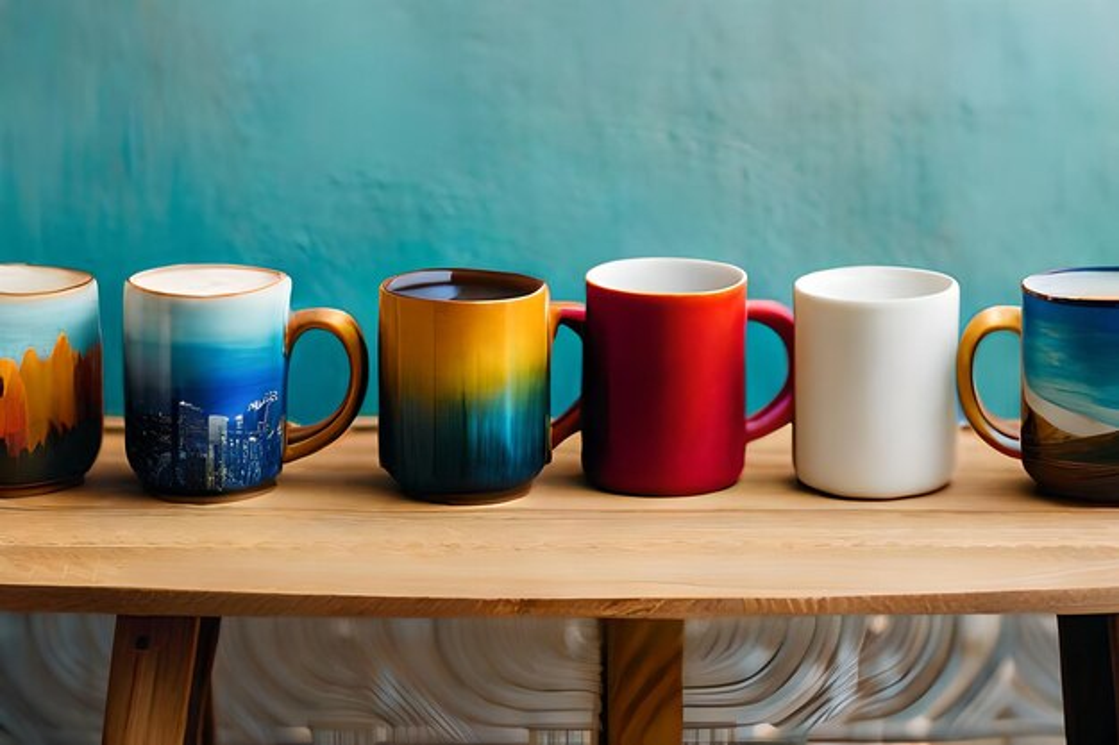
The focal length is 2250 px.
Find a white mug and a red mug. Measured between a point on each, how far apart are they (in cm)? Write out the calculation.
White mug: pixel (875, 381), depth ≈ 100.7 cm
Red mug: pixel (673, 376), depth ≈ 100.9 cm
Gap across the image ≈ 9.0 cm
Depth gap = 100.9 - 100.7 = 0.2 cm
Total distance = √(gap across the image² + depth gap²) = √(9.0² + 0.2²) = 9.0 cm
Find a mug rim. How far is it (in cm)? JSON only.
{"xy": [469, 270], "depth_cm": 104.3}
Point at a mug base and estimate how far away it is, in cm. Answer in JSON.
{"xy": [873, 497], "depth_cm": 102.1}
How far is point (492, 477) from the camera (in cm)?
100.6
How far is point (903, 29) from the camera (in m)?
1.124
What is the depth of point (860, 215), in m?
1.145
